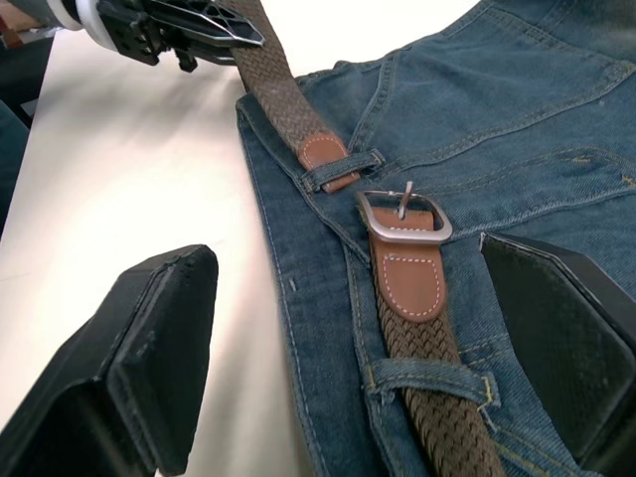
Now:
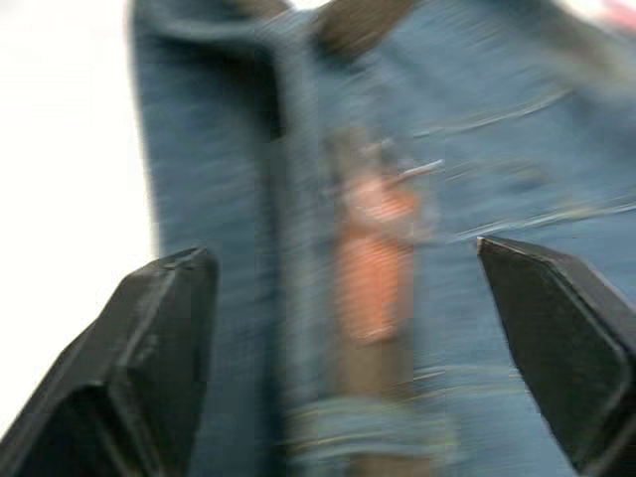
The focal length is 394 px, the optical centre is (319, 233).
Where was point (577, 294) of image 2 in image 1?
on the gripper
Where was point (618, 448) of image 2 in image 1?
on the gripper
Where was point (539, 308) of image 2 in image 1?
on the gripper
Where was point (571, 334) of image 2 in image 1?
on the gripper
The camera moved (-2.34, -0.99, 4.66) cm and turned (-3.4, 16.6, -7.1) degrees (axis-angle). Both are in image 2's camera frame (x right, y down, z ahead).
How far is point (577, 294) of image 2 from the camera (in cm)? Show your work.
Same point in image 1: it moves with the camera, so can't triangulate
Depth by eye ≈ 6.5 cm
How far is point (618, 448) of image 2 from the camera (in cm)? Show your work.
Same point in image 1: it moves with the camera, so can't triangulate
Depth by eye ≈ 5.9 cm
